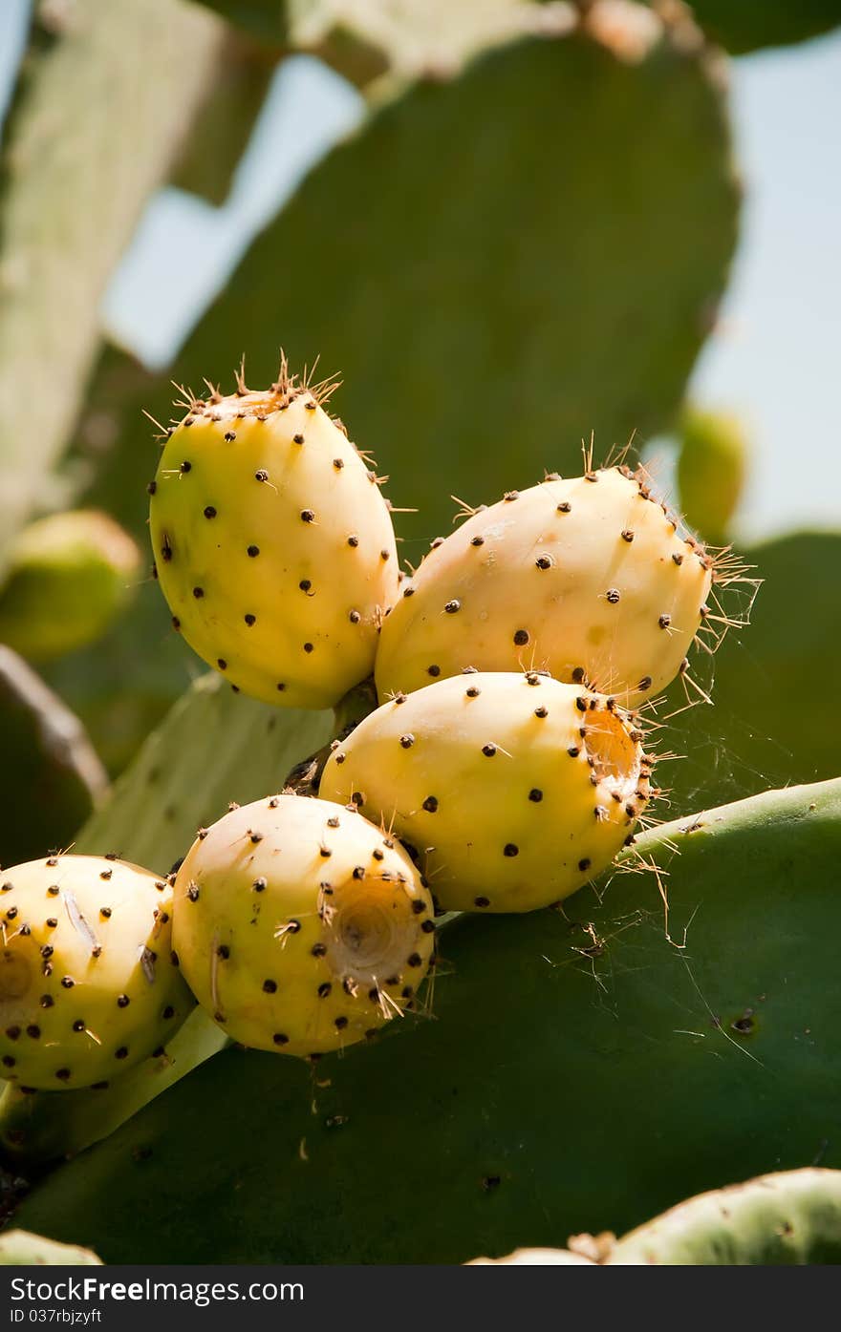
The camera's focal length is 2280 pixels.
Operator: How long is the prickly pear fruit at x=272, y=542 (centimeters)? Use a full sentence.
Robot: The length of the prickly pear fruit at x=272, y=542 is about 7.2 centimetres.
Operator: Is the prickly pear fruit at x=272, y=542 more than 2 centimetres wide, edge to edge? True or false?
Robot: True.
